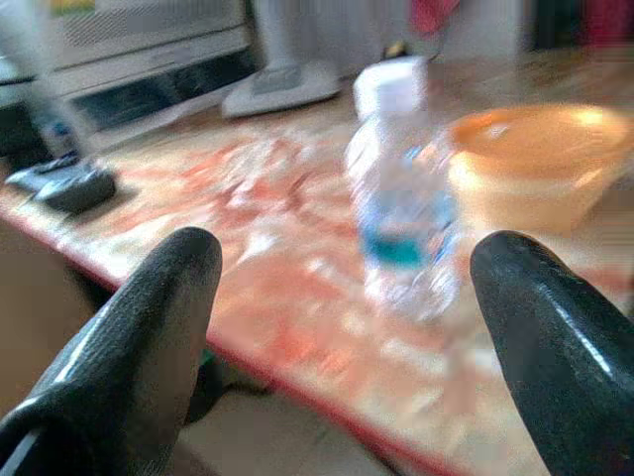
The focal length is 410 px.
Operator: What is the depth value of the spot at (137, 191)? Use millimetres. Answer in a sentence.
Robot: The spot at (137, 191) appears at a camera distance of 537 millimetres.
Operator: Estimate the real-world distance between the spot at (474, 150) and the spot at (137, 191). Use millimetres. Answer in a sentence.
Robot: The real-world distance between the spot at (474, 150) and the spot at (137, 191) is approximately 430 millimetres.
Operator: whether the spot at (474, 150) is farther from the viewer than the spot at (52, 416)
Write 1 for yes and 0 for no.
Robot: 1
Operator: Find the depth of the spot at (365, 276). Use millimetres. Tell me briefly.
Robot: The spot at (365, 276) sits 283 millimetres from the camera.
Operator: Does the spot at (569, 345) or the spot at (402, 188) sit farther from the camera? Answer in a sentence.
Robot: Of the pair the spot at (569, 345) and the spot at (402, 188), the one farther out is the spot at (402, 188).
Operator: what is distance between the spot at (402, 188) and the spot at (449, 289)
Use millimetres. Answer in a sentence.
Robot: The spot at (449, 289) lies at a distance from the spot at (402, 188) of about 75 millimetres.
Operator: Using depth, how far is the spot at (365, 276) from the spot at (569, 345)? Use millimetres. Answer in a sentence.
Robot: The spot at (569, 345) lies at a distance from the spot at (365, 276) of about 220 millimetres.
